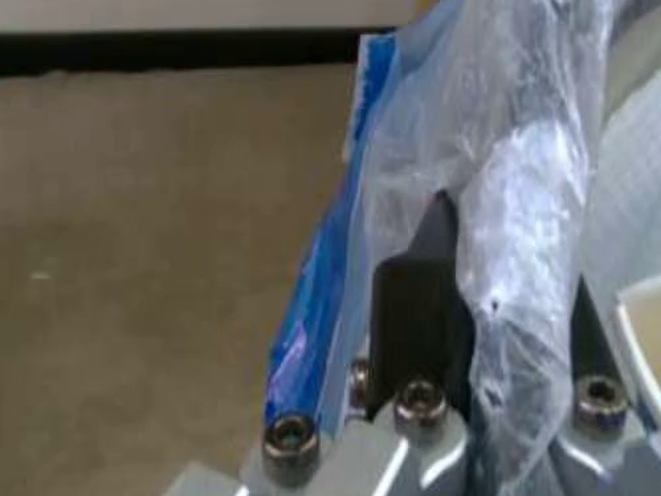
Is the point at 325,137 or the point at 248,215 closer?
the point at 248,215

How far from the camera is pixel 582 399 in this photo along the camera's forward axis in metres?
0.090

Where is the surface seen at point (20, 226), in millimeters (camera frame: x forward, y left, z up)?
(737, 332, 18)

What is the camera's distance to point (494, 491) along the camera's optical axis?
9.2 cm

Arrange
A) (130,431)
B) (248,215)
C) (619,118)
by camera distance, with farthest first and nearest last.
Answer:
1. (248,215)
2. (130,431)
3. (619,118)

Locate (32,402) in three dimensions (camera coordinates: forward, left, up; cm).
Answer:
(59.0, 25.6, -10.1)

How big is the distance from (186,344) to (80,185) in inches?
9.77

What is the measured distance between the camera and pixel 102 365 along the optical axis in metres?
0.624

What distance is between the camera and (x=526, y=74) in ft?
0.361

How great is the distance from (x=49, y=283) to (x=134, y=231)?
0.331ft

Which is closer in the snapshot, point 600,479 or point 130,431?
point 600,479

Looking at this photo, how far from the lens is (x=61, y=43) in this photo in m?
0.936

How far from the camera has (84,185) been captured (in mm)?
799

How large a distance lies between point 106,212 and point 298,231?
219 millimetres

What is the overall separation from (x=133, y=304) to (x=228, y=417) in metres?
0.151

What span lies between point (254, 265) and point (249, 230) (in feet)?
0.174

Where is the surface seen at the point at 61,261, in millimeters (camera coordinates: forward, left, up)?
(708, 277, -11)

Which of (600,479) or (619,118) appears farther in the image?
(619,118)

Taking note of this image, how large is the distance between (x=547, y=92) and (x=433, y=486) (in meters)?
0.055

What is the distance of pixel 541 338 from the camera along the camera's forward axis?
0.095m

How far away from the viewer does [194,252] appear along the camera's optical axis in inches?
29.10

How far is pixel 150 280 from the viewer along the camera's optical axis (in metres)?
0.703

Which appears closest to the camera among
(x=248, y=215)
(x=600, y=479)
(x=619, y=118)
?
(x=600, y=479)
